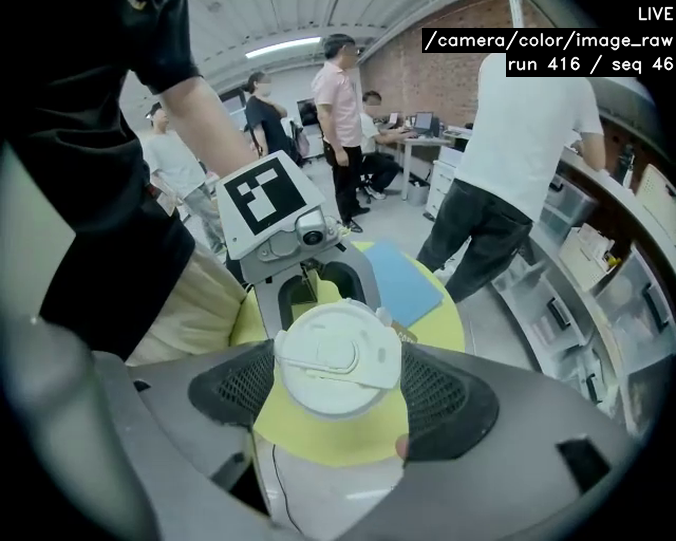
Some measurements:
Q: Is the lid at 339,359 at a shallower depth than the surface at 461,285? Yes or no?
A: yes
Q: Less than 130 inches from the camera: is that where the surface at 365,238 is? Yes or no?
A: yes
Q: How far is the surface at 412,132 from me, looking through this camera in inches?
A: The distance between the lens and the surface at 412,132 is 54.9 inches.
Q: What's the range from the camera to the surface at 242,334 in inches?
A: From where the picture was taken, the surface at 242,334 is about 13.1 inches away.
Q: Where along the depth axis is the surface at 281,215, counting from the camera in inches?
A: Measured from the camera, the surface at 281,215 is 5.2 inches away.
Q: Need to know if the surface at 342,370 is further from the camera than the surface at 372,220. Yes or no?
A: no
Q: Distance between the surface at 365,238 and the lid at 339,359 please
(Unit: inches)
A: The segment joining the surface at 365,238 and the lid at 339,359 has a length of 58.7 inches.
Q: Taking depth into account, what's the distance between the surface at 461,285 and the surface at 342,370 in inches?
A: The segment joining the surface at 461,285 and the surface at 342,370 has a length of 29.7 inches.
